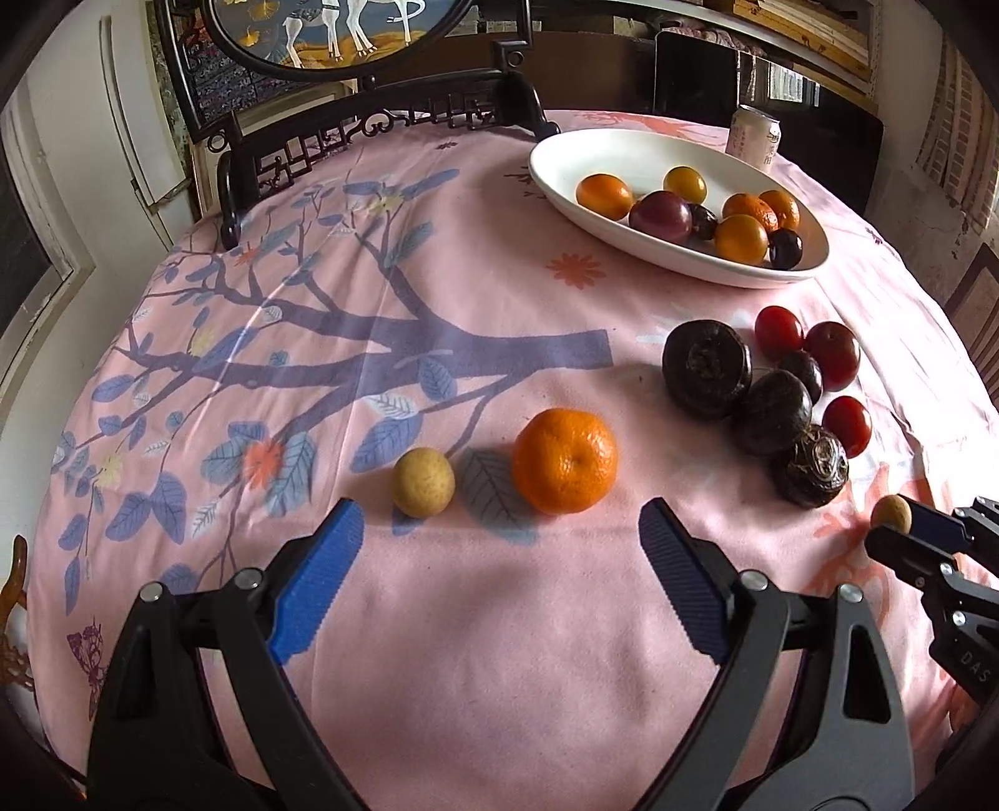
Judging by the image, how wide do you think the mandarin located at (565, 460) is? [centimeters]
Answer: It's about 4 cm across.
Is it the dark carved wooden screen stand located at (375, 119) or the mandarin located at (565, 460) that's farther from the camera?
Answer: The dark carved wooden screen stand is the more distant one.
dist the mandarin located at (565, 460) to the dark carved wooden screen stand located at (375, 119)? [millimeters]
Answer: About 435 mm, straight-line.
